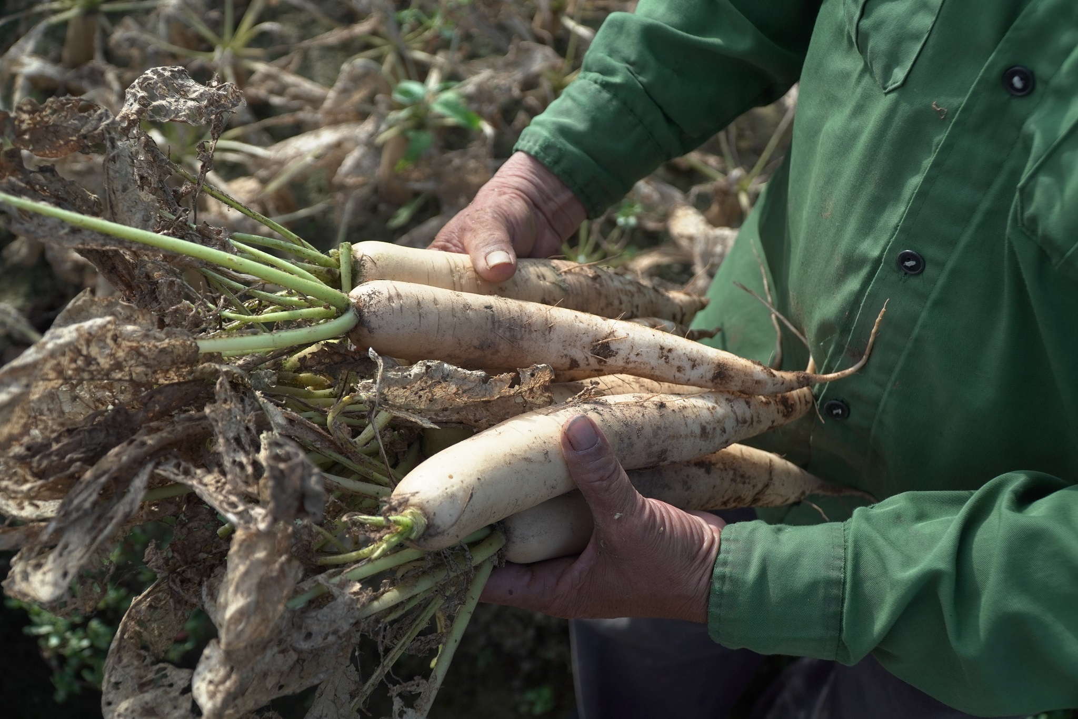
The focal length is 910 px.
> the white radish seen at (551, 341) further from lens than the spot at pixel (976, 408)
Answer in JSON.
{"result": true}
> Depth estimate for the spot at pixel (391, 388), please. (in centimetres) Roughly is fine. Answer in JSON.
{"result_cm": 42}
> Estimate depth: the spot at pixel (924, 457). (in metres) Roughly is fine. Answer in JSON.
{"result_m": 0.46}
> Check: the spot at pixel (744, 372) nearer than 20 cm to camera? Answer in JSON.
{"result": false}
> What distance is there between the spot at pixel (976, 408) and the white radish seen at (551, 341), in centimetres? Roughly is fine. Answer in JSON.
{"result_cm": 21}
